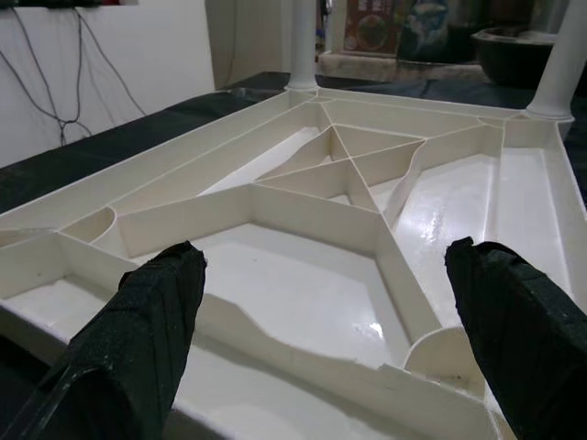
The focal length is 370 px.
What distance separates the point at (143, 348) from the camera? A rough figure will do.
The camera is 7 centimetres from the point at (143, 348).
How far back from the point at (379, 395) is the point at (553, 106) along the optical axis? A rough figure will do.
The point at (553, 106) is farther by 25 centimetres.
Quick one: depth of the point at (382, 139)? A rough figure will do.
Around 34 centimetres.
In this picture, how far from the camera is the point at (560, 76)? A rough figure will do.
Looks like 38 centimetres.
